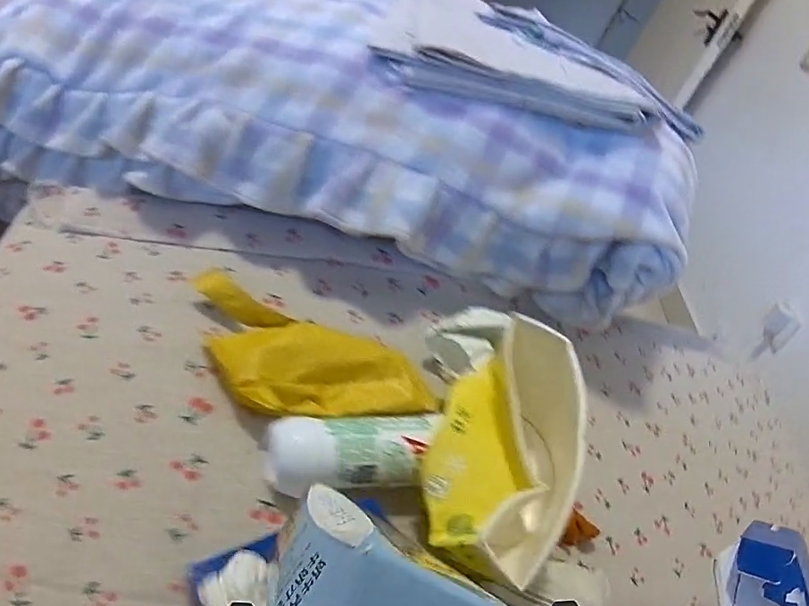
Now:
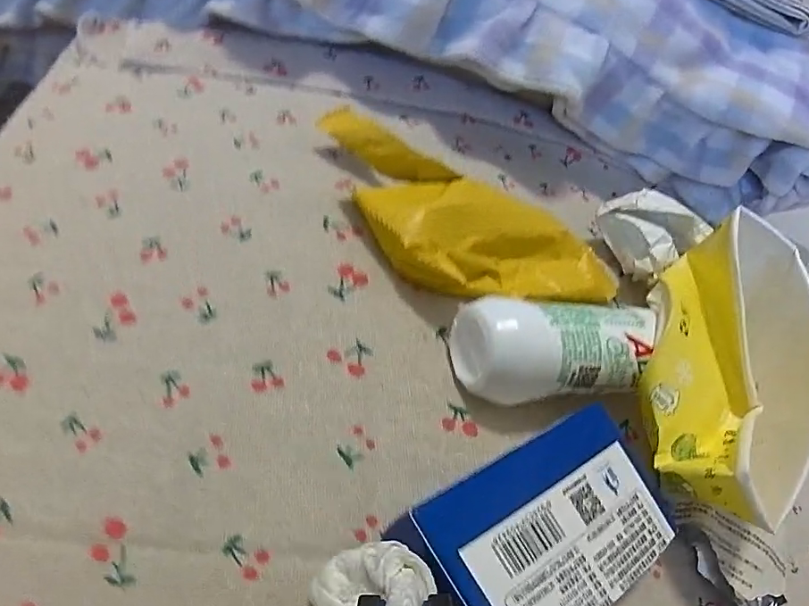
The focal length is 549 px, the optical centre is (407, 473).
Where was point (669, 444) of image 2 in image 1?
[442, 523]
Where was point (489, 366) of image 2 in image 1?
[277, 470]
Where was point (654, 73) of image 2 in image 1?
[485, 200]
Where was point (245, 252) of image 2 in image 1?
[127, 389]
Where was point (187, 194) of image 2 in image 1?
[93, 343]
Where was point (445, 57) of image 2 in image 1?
[303, 213]
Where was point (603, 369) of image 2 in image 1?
[380, 466]
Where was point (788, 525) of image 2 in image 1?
[623, 595]
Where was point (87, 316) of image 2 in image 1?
[16, 432]
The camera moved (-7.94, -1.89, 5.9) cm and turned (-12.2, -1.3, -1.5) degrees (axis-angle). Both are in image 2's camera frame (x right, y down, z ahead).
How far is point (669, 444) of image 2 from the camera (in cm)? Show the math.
Same point in image 1: (442, 523)
Lens distortion: too large to triangulate
Depth by eye ≈ 19.6 cm
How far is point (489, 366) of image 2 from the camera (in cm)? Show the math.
Same point in image 1: (277, 470)
Lens distortion: small
Without the rotation = (277, 470) rotated by (12.2, 1.3, 1.5) degrees = (289, 348)
Disparity in x = 289 - 489 = -200 px
Pixels from centre = 289 - 407 = -118 px
Depth = (focal length × move right - pixels from centre × move ahead) / disparity = (549 × (-7.94) - (-118) × 5.9) / (-200) = (-4359.06 - (-696.2)) / (-200) = -3662.86 / (-200) = 18.3 cm
